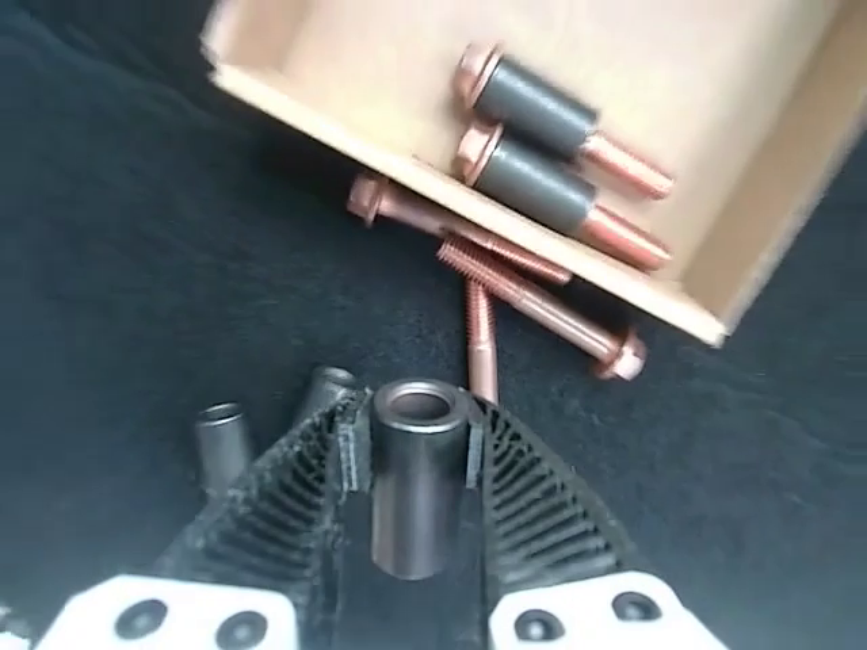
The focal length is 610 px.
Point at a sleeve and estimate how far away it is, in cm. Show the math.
Pixel: (409, 505)
Opposite edges: (426, 379), (426, 577)
Size in the image = 577 - 379 = 198 px
True size ≈ 4.2 cm
Depth = focal length · true size / size in the image = 610 · 4.2 / 198 = 12.9 cm
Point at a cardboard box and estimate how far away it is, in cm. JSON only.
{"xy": [759, 190], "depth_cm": 18.9}
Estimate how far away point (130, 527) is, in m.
0.240
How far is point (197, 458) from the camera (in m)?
0.231
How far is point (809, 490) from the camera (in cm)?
22.5
